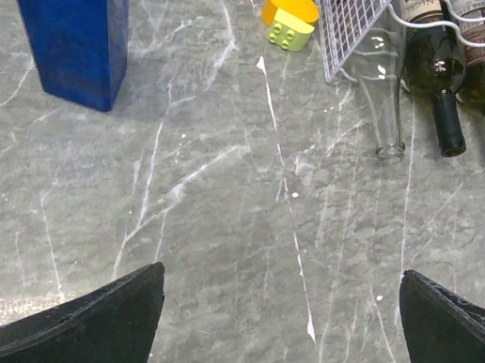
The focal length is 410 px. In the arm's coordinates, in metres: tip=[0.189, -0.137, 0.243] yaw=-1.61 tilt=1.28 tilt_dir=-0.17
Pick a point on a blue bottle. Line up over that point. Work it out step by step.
Blue bottle: at (75, 28)
Where the gripper would land: (181, 334)
Gap right in the picture ≈ -0.113 m
Gap up in the picture ≈ 0.198 m
Picture right, in the arm's axes = (cos(yaw), sin(yaw)) = (cos(-1.61), sin(-1.61)) = (-0.039, -0.999)
Picture up, in the arm's axes = (-sin(yaw), cos(yaw)) = (0.999, -0.039)
Move = gap right · picture right + gap up · picture up = -0.113 · (-0.039, -0.999) + 0.198 · (0.999, -0.039) = (0.202, 0.105) m
Goal = tip + move = (0.189, -0.137) + (0.202, 0.105) = (0.391, -0.032) m
Distance to move = √(0.202² + 0.105²) = 0.228 m
Lined up already (within 0.02 m)? 0.228 ≥ 0.02, so no
